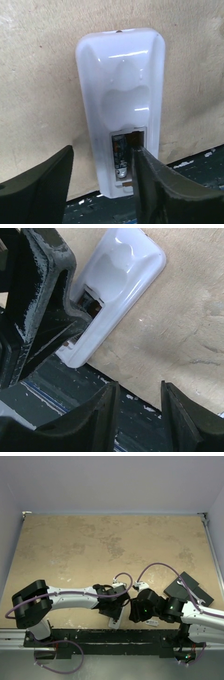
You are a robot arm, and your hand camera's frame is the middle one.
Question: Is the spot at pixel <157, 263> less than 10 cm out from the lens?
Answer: No.

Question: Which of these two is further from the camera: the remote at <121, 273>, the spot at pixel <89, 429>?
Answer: remote at <121, 273>

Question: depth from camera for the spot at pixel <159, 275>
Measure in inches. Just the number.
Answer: 6.7

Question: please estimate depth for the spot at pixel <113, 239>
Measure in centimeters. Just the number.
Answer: 16.6

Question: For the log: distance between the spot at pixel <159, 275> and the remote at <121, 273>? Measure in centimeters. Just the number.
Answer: 3.0

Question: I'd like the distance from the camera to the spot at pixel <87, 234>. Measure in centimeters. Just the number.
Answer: 19.1

